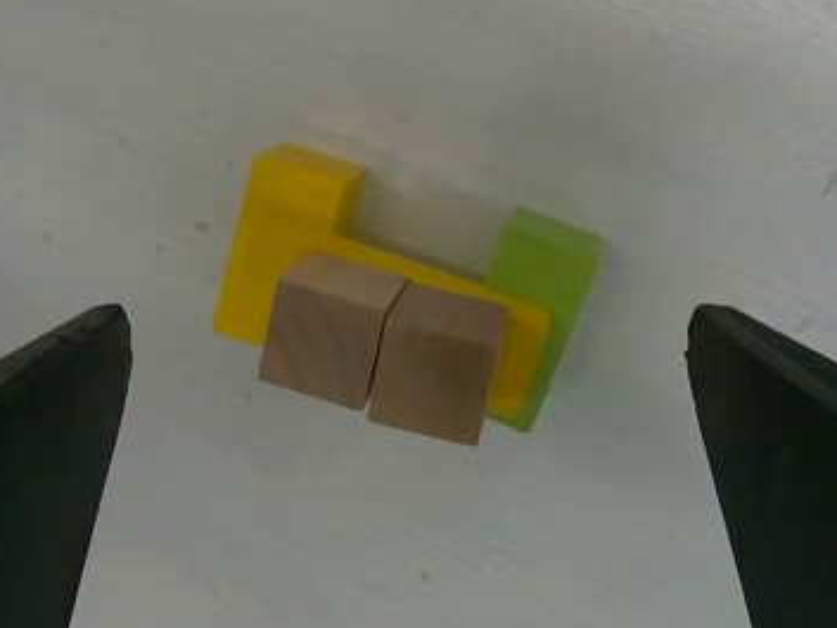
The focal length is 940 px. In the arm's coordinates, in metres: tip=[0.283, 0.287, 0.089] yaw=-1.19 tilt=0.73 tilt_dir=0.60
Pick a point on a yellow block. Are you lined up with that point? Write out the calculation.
Yellow block: pixel (299, 197)
Going straight down, the gripper lands at: (492, 201)
Error right in the picture ≈ -0.044 m
Error up in the picture ≈ 0.003 m
Picture right, in the arm's axes = (cos(yaw), sin(yaw)) = (cos(-1.19), sin(-1.19)) = (0.372, -0.928)
Picture up, in the arm's axes = (-sin(yaw), cos(yaw)) = (0.928, 0.372)
Move = error right * picture right + error up * picture up = -0.044 * (0.372, -0.928) + 0.003 * (0.928, 0.372) = (-0.014, 0.042) m
Goal = tip + move = (0.283, 0.287) + (-0.014, 0.042) = (0.269, 0.329) m
Distance to move = sqrt((-0.014)^2 + 0.042^2) = 0.044 m
Lined up (within 0.02 m)? 0.044 >= 0.02, so no
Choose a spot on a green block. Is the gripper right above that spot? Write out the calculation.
Green block: pixel (548, 261)
Going straight down, the gripper lands at: (492, 201)
Error right in the picture ≈ 0.016 m
Error up in the picture ≈ -0.011 m
Picture right, in the arm's axes = (cos(yaw), sin(yaw)) = (cos(-1.19), sin(-1.19)) = (0.372, -0.928)
Picture up, in the arm's axes = (-sin(yaw), cos(yaw)) = (0.928, 0.372)
Move = error right * picture right + error up * picture up = 0.016 * (0.372, -0.928) + (-0.011) * (0.928, 0.372) = (-0.004, -0.019) m
Goal = tip + move = (0.283, 0.287) + (-0.004, -0.019) = (0.279, 0.268) m
Distance to move = sqrt((-0.004)^2 + (-0.019)^2) = 0.019 m
Lined up (within 0.02 m)? 0.019 < 0.02, so yes
